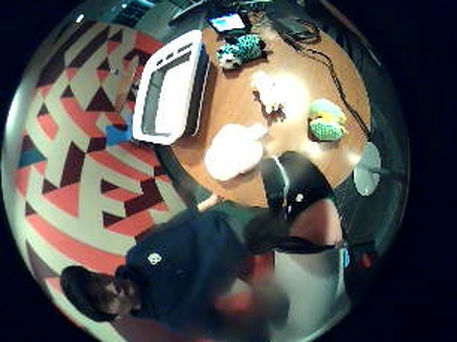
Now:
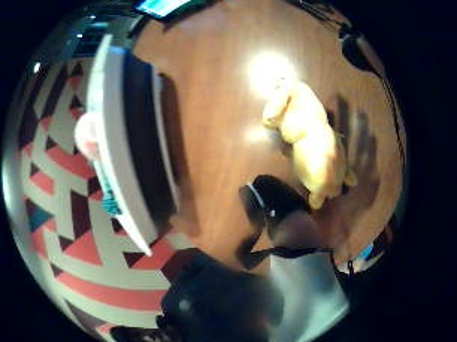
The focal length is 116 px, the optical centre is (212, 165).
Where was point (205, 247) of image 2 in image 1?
[203, 173]
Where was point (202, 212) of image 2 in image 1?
[213, 137]
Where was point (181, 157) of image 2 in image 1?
[212, 103]
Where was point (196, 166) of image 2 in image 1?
[220, 107]
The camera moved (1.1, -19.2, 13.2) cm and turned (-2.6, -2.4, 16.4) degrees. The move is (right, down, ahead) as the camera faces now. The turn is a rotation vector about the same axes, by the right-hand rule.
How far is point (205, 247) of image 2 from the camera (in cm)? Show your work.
Same point in image 1: (203, 173)
Lens distortion: too large to triangulate
Depth ≈ 25.4 cm
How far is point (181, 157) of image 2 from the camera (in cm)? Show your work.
Same point in image 1: (212, 103)
Lens distortion: too large to triangulate
Depth ≈ 19.9 cm
